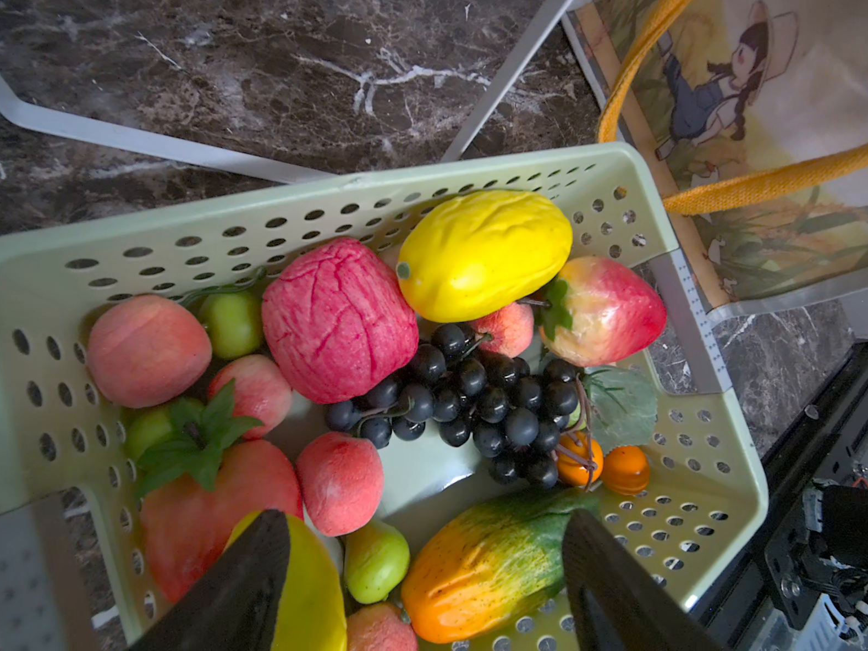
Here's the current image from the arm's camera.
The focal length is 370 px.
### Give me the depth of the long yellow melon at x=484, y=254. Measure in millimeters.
approximately 144 mm

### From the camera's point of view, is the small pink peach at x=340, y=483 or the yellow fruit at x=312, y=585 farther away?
the small pink peach

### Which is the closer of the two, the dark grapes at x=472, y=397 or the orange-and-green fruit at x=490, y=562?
the orange-and-green fruit

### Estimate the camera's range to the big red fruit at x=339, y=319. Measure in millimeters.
approximately 146 mm

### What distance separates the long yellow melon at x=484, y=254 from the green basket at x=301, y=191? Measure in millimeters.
approximately 71 mm

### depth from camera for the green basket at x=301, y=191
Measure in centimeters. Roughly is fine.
approximately 13 cm

